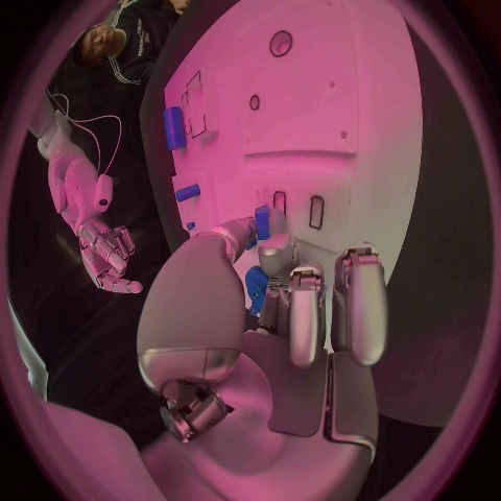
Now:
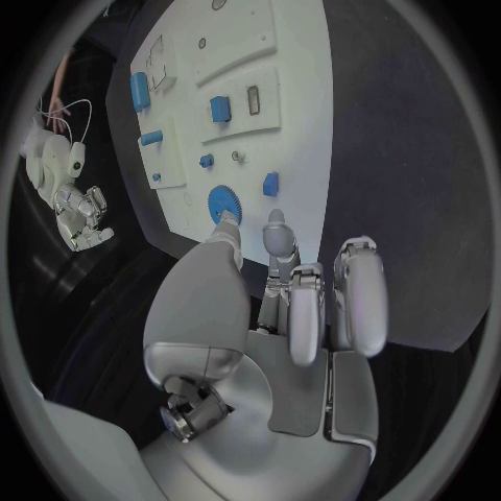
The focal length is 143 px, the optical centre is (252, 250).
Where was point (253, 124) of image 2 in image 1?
[310, 237]
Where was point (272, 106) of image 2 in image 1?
[338, 229]
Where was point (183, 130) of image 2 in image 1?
[224, 196]
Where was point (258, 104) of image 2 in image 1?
[321, 219]
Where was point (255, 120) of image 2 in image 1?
[314, 234]
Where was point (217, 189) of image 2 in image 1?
[258, 273]
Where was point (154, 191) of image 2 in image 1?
[187, 229]
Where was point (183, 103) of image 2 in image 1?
[226, 167]
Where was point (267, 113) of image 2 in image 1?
[330, 233]
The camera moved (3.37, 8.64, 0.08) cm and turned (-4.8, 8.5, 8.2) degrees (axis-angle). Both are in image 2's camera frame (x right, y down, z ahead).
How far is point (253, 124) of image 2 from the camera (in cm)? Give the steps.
Same point in image 1: (310, 237)
Lens distortion: too large to triangulate
Depth ≈ 13.9 cm
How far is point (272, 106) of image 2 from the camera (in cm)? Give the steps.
Same point in image 1: (338, 229)
Lens distortion: too large to triangulate
Depth ≈ 12.0 cm
